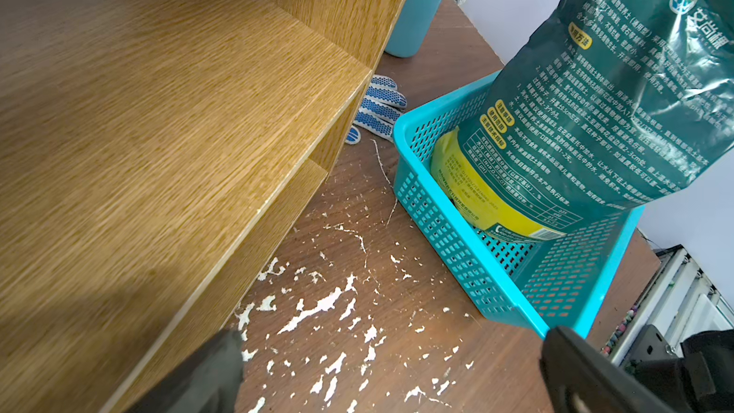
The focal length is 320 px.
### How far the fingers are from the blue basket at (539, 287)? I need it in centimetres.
35.2 cm away.

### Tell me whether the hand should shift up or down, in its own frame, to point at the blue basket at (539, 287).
Move the gripper down.

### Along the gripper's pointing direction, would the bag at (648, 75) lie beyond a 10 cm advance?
yes

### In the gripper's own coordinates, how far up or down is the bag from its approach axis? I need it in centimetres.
I'd say 2.9 cm up.

